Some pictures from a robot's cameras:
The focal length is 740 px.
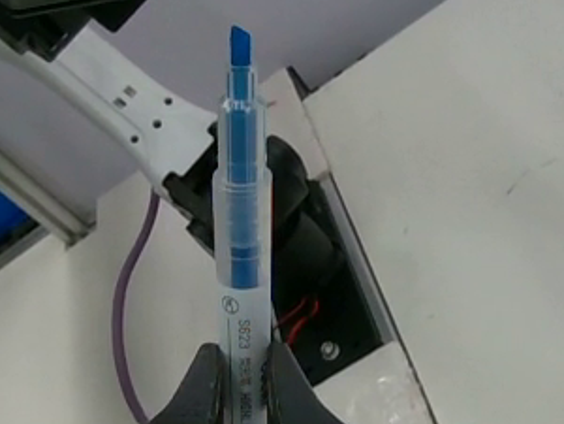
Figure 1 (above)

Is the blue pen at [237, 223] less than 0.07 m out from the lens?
no
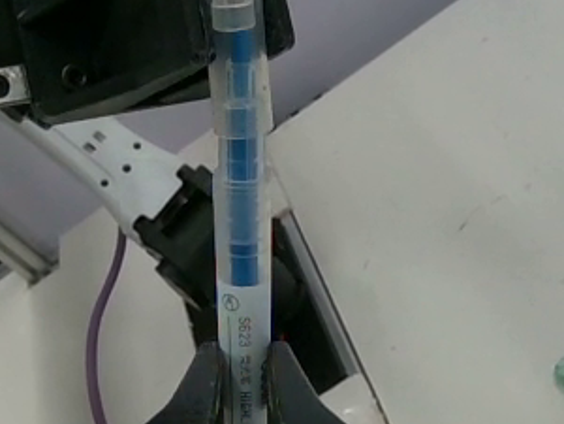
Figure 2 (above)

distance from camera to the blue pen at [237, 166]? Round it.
0.12 m
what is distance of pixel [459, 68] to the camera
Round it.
0.69 m
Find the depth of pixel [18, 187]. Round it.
0.81 m
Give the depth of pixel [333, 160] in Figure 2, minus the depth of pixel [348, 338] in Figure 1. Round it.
0.17 m
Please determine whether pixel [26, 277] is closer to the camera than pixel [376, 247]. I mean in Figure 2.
no
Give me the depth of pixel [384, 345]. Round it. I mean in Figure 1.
0.51 m
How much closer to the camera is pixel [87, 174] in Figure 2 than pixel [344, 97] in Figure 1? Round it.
0.22 m
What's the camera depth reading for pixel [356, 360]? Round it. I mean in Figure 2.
0.54 m
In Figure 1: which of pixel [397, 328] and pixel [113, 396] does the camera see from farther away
pixel [113, 396]
